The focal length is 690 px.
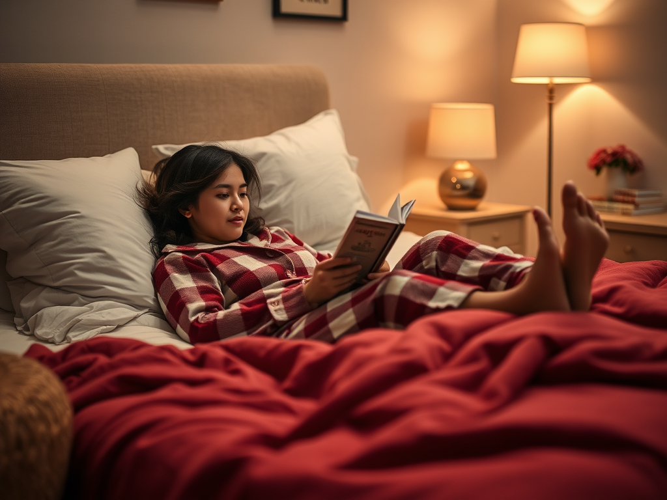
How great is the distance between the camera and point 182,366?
1159 millimetres

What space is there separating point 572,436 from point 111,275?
1195 mm

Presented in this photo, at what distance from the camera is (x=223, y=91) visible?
2357 mm

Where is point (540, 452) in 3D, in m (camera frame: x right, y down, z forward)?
(0.25, 0.24, 0.82)

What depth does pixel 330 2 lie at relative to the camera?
2.85m

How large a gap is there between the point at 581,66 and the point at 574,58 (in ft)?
0.15

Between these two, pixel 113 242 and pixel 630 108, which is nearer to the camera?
pixel 113 242

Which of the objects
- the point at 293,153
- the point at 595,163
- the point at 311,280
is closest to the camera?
the point at 311,280

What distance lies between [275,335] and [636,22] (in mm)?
2338

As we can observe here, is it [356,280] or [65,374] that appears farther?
[356,280]

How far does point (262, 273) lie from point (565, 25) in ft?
6.56

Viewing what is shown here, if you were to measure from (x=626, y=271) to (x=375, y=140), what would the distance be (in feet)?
5.51

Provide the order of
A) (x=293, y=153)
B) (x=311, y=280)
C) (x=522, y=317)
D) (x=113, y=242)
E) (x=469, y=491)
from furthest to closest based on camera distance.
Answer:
(x=293, y=153) → (x=113, y=242) → (x=311, y=280) → (x=522, y=317) → (x=469, y=491)

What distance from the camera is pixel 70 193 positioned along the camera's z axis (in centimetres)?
172

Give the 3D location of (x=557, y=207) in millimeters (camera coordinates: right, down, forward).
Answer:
(1093, -208, 3348)

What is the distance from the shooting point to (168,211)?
1.78 metres

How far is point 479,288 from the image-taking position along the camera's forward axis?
1341mm

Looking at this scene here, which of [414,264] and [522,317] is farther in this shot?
[414,264]

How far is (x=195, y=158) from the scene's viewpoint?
1.77 m

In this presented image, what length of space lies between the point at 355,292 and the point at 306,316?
0.41 feet

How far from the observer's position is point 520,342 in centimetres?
103

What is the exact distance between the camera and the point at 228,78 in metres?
2.37

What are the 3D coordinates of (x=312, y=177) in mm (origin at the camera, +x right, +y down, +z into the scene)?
(-69, -238, 2246)
